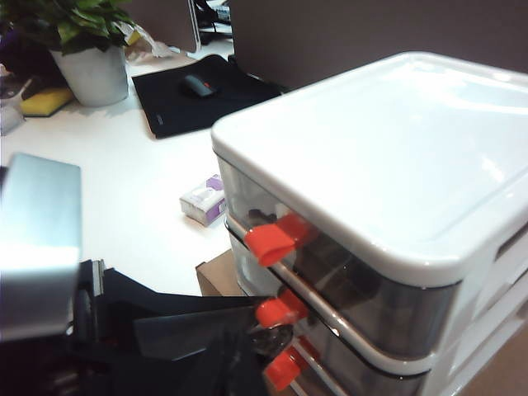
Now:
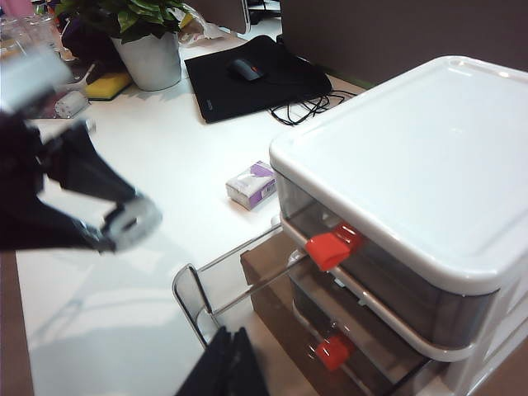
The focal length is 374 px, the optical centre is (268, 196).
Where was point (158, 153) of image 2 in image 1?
[103, 169]
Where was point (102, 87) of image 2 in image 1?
[40, 103]
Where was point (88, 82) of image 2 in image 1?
[24, 98]
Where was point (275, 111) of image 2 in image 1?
hidden
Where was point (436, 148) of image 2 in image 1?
[414, 133]
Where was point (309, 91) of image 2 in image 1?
hidden
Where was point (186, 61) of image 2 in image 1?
[133, 78]
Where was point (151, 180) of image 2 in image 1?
[95, 198]
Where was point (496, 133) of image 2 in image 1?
[471, 117]
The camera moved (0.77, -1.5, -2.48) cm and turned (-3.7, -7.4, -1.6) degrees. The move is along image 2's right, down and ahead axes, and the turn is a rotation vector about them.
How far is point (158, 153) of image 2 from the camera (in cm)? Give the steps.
In image 1: (103, 169)
Lens distortion: small
Corrected for the turn = (103, 169) rotated by (3.7, 7.4, 1.6) degrees = (158, 143)
Shift in y = 143 - 153 = -10 px
Pixels from centre = 143 - 196 = -53 px
Depth = (focal length * move down - pixels from centre * move ahead) / shift = (374 * (-1.5) - (-53) * (-2.48)) / (-10) = (-561 - 131.44) / (-10) = -692.44 / (-10) = 69.2 cm
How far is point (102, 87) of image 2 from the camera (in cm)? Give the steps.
In image 1: (40, 103)
Lens distortion: small
Corrected for the turn = (40, 103) rotated by (3.7, 7.4, 1.6) degrees = (101, 79)
Shift in y = 79 - 87 = -8 px, too small to triangulate
Estimated depth ≈ 93.1 cm
